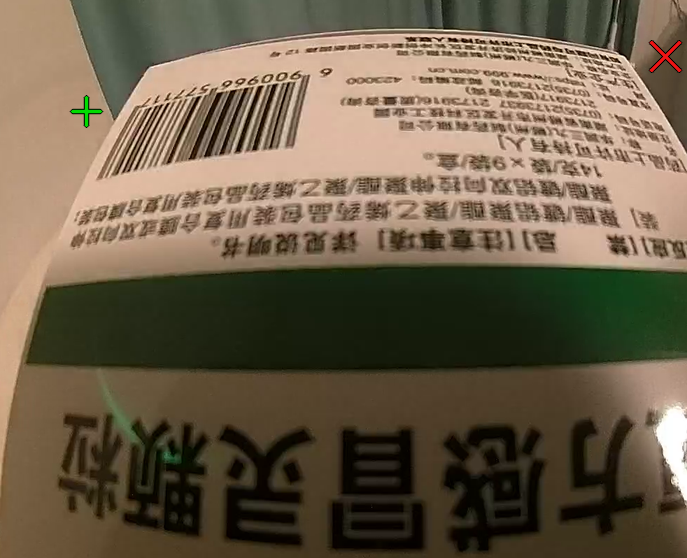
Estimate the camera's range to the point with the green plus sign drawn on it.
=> 0.44 metres.
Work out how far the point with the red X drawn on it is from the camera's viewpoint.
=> 1.20 metres.
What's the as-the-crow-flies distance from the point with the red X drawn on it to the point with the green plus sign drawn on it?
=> 1.89 metres.
